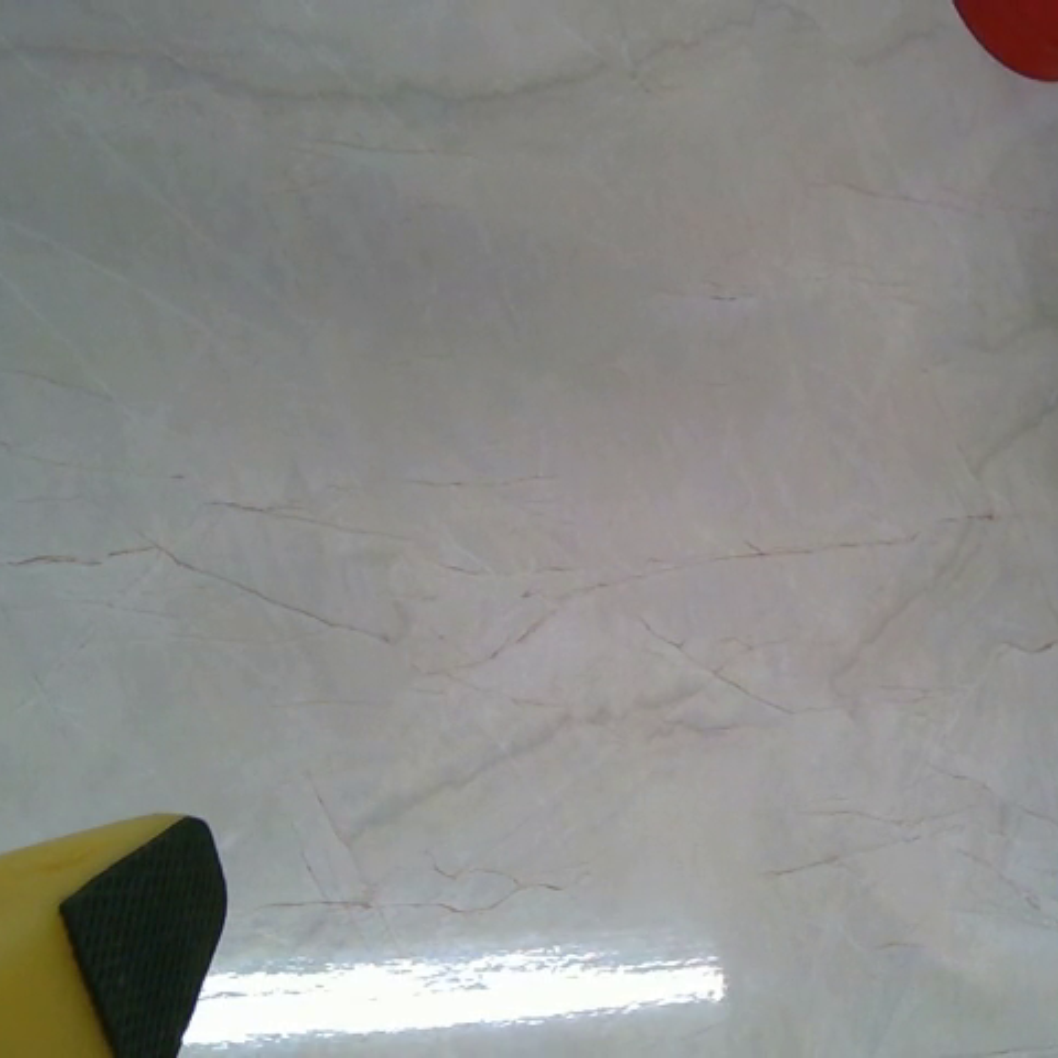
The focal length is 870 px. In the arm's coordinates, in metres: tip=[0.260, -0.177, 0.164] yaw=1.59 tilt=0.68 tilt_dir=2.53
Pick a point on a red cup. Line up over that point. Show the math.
Red cup: pixel (1039, 38)
Where the gripper would land: (399, 712)
Gap right in the image ~ 0.214 m
Gap up in the image ~ 0.227 m
Image right, in the arm's axes = (cos(yaw), sin(yaw)) = (cos(1.59), sin(1.59)) = (-0.019, 1.000)
Image up, in the arm's axes = (-sin(yaw), cos(yaw)) = (-1.000, -0.019)
Move = gap right * image right + gap up * image up = 0.214 * (-0.019, 1.000) + 0.227 * (-1.000, -0.019) = (-0.231, 0.210) m
Target = tip + move = (0.260, -0.177) + (-0.231, 0.210) = (0.029, 0.033) m
Distance to move = sqrt((-0.231)**2 + 0.210**2) = 0.312 m
Lined up already (within 0.02 m)? 0.312 >= 0.02, so no
